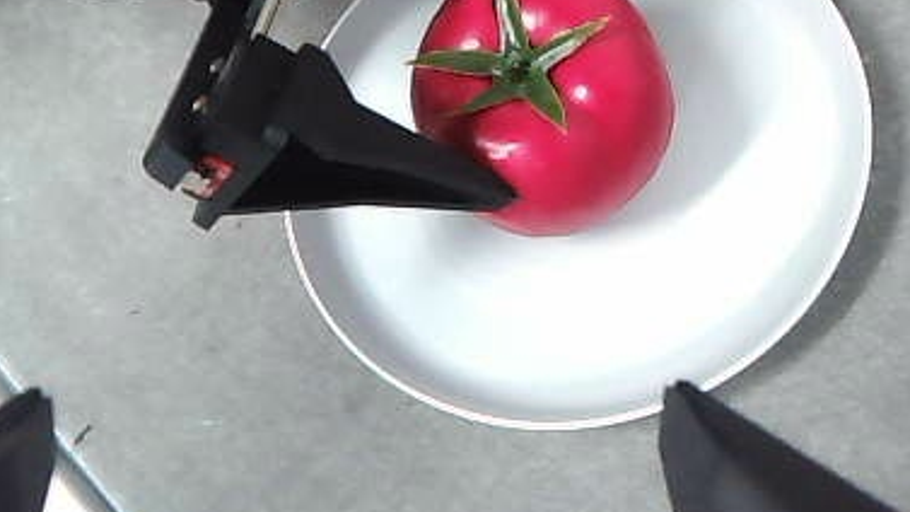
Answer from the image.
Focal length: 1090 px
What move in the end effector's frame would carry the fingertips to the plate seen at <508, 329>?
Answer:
Right: 4.7 cm; down: 10.1 cm; forward: 19.4 cm
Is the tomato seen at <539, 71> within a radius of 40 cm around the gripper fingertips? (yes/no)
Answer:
Yes
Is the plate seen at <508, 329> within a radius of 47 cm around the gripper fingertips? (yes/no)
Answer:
Yes
